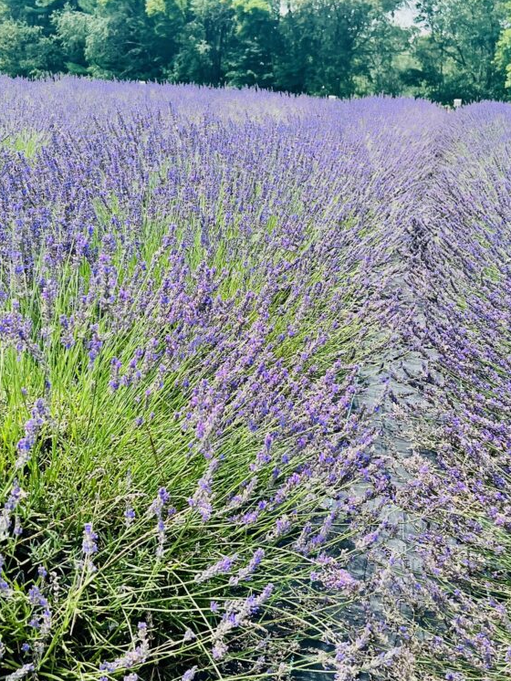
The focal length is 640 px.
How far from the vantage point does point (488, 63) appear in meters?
29.8

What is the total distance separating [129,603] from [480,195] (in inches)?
143

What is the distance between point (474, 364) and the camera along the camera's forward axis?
7.33 ft

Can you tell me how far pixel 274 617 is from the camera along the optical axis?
1562 mm

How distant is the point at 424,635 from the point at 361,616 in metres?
0.17

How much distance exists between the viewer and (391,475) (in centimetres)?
211

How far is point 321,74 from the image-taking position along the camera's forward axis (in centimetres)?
2388

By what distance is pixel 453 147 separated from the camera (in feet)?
27.8

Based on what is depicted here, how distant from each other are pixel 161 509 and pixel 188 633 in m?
0.28

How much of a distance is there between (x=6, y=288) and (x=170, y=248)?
0.58m

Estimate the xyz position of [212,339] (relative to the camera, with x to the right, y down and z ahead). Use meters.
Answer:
(-0.12, 0.00, 1.83)

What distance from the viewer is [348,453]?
61.6 inches

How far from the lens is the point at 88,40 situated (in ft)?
77.2

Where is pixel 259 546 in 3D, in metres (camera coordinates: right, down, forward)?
(0.01, 0.47, 1.50)

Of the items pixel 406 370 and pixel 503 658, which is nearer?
pixel 503 658

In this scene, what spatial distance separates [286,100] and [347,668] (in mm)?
9777

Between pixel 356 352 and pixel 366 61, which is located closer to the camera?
pixel 356 352

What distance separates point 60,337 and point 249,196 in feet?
4.82

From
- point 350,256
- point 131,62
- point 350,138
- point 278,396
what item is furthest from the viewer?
point 131,62

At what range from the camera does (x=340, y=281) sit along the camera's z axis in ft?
8.83

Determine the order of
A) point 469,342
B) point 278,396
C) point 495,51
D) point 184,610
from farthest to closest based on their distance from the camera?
point 495,51 → point 469,342 → point 278,396 → point 184,610

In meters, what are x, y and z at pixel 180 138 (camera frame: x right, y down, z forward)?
(-0.45, -1.22, 3.82)

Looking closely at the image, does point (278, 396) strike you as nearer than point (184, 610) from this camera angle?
No
